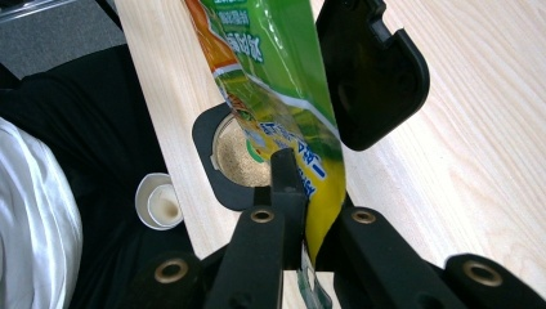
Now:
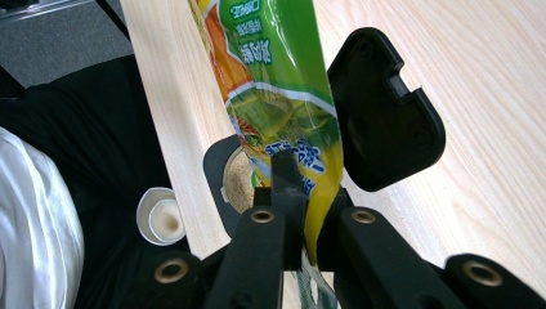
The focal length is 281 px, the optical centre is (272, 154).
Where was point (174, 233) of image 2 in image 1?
[173, 219]
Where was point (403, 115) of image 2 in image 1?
[387, 61]
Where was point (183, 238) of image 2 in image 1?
[181, 223]
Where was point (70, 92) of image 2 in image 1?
[63, 79]
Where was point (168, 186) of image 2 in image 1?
[165, 172]
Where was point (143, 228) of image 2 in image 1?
[142, 213]
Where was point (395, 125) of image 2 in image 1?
[380, 74]
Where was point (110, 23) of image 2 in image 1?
[105, 18]
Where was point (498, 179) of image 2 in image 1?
[496, 147]
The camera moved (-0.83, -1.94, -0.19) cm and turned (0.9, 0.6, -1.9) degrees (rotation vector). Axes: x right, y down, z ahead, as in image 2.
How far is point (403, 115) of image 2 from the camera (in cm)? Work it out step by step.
In image 1: (387, 61)
Lens distortion: small
Without the rotation = (387, 61) rotated by (-0.9, -0.6, 1.9) degrees = (386, 70)
Shift in y = 70 − 115 = -45 px
Pixels from centre = 70 − 154 = -84 px
Depth = (focal length × move down − pixels from centre × move ahead) ÷ shift = (281 × (-1.94) − (-84) × (-0.19)) ÷ (-45) = (-545.14 − 15.96) ÷ (-45) = -561.1 ÷ (-45) = 12.5 cm
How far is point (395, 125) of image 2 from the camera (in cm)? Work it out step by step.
In image 1: (380, 74)
Lens distortion: small
Without the rotation = (380, 74) rotated by (-0.9, -0.6, 1.9) degrees = (379, 83)
Shift in y = 83 − 125 = -42 px
Pixels from centre = 83 − 154 = -71 px
Depth = (focal length × move down − pixels from centre × move ahead) ÷ shift = (281 × (-1.94) − (-71) × (-0.19)) ÷ (-42) = (-545.14 − 13.49) ÷ (-42) = -558.63 ÷ (-42) = 13.3 cm
